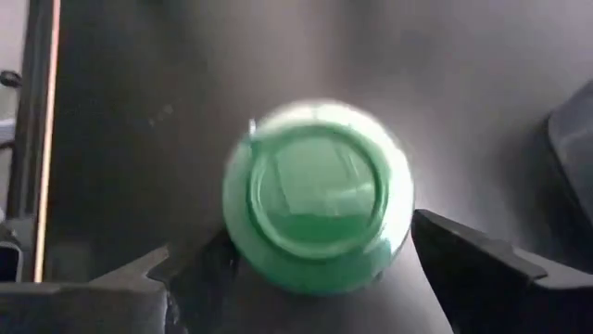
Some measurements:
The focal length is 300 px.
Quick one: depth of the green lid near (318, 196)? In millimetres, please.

Close to 74 millimetres.

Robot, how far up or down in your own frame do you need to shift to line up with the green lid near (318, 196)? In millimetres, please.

24 millimetres up relative to the gripper axis.

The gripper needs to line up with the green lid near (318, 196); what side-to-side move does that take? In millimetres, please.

About 6 millimetres left.

